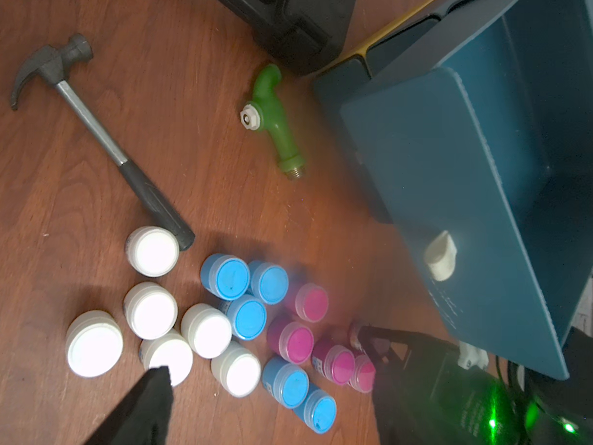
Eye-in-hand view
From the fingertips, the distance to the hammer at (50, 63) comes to 23.9 cm.
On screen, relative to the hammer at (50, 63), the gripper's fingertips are lower.
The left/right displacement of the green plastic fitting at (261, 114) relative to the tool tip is 1.3 cm to the left.
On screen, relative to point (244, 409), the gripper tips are higher.
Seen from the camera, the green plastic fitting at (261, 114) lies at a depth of 30.6 cm.
